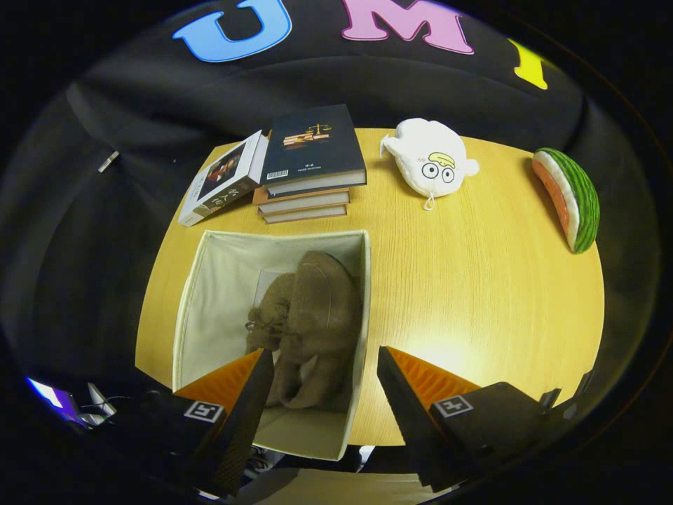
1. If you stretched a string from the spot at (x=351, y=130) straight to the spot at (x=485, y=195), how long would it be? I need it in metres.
0.32 m
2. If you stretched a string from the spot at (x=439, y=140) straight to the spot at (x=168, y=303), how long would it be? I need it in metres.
0.69 m
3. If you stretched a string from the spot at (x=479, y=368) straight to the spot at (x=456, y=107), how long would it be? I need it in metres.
0.75 m
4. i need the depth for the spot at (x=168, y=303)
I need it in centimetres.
42 cm
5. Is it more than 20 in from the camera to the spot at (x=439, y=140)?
no
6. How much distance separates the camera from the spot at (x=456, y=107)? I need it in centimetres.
48 cm
